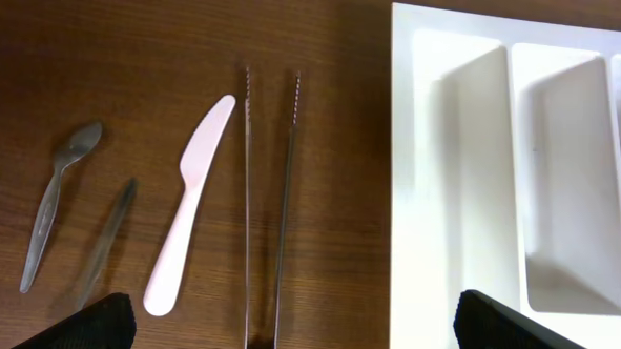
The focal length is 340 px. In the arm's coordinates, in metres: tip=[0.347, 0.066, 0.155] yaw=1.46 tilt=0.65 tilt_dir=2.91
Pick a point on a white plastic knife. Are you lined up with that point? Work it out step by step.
White plastic knife: pixel (162, 292)
Spot straight below the gripper: (274, 276)
Offset right in the image ≈ -0.079 m
Offset up in the image ≈ -0.013 m
Image right, in the arm's axes = (cos(yaw), sin(yaw)) = (cos(1.46), sin(1.46)) = (0.111, 0.994)
Image up, in the arm's axes = (-sin(yaw), cos(yaw)) = (-0.994, 0.111)
Move = offset right × image right + offset up × image up = -0.079 × (0.111, 0.994) + (-0.013) × (-0.994, 0.111) = (0.004, -0.080) m
Goal = tip + move = (0.347, 0.066) + (0.004, -0.080) = (0.351, -0.014) m
Length of the move = √(0.004² + (-0.080)²) = 0.080 m
Lined up (within 0.02 m)? 0.080 ≥ 0.02, so no
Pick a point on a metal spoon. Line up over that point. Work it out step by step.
Metal spoon: pixel (80, 145)
Spot straight below the gripper: (274, 276)
Offset right in the image ≈ -0.148 m
Offset up in the image ≈ 0.093 m
Image right, in the arm's axes = (cos(yaw), sin(yaw)) = (cos(1.46), sin(1.46)) = (0.111, 0.994)
Image up, in the arm's axes = (-sin(yaw), cos(yaw)) = (-0.994, 0.111)
Move = offset right × image right + offset up × image up = -0.148 × (0.111, 0.994) + 0.093 × (-0.994, 0.111) = (-0.109, -0.137) m
Goal = tip + move = (0.347, 0.066) + (-0.109, -0.137) = (0.238, -0.071) m
Length of the move = √((-0.109)² + (-0.137)²) = 0.175 m
Already lined up (within 0.02 m)? 0.175 ≥ 0.02, so no
